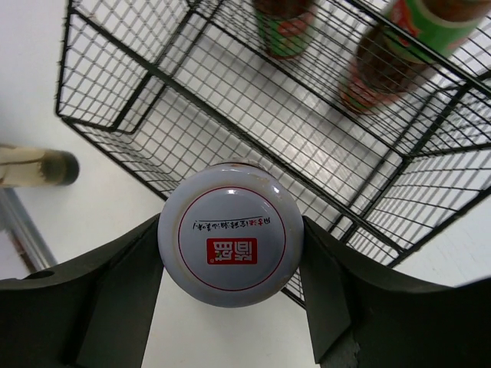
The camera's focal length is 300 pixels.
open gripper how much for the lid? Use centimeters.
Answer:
6.0
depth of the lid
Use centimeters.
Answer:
12.0
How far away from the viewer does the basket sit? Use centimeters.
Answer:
18.6
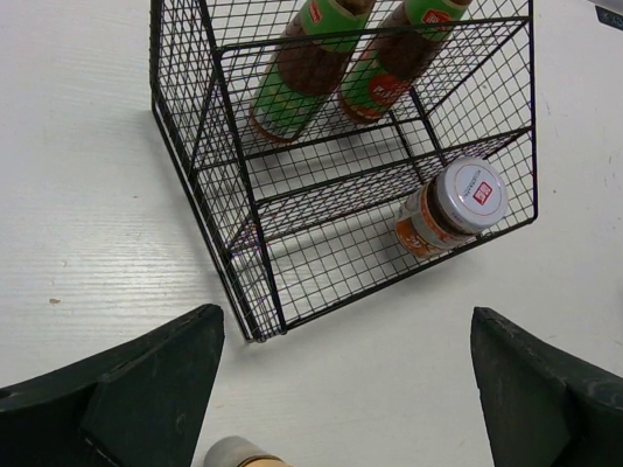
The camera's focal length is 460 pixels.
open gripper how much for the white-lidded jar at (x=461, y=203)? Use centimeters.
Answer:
5.7
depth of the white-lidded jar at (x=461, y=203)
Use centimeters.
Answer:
35.7
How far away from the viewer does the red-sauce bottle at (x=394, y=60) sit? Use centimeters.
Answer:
36.3
